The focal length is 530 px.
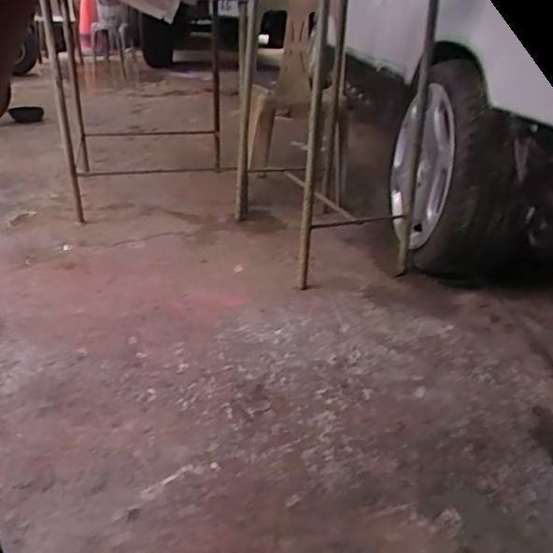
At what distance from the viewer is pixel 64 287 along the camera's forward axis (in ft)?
4.978

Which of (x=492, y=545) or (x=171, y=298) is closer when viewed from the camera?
(x=492, y=545)

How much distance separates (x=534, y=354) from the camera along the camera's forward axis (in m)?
1.365

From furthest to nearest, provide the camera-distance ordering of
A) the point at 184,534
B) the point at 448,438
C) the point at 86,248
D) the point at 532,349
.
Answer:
the point at 86,248 > the point at 532,349 > the point at 448,438 > the point at 184,534

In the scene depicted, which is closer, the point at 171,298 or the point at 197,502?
the point at 197,502

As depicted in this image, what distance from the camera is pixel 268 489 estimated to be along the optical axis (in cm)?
91.5

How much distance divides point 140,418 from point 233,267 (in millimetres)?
706

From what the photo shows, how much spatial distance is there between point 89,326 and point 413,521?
88.5 cm

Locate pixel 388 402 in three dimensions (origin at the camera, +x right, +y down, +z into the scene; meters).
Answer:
(0.240, 0.270, 1.148)

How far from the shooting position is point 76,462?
94.4 centimetres

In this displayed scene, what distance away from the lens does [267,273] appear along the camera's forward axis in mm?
1671

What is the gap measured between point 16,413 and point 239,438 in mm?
445

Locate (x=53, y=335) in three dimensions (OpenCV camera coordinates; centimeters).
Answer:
(-54.4, 14.5, 130.5)

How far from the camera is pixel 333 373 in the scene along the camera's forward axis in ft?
3.981

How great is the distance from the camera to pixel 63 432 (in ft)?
3.317

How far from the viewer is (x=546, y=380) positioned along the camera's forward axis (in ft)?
4.279

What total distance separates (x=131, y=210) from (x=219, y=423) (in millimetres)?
1238

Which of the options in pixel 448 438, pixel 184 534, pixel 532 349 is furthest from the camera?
pixel 532 349

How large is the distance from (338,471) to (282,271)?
0.823m

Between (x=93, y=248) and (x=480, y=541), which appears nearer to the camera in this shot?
(x=480, y=541)

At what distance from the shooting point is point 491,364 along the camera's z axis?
129.5 centimetres

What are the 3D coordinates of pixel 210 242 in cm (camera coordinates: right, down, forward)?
(-22.3, -11.6, 181.4)

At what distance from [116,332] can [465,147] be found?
3.359ft
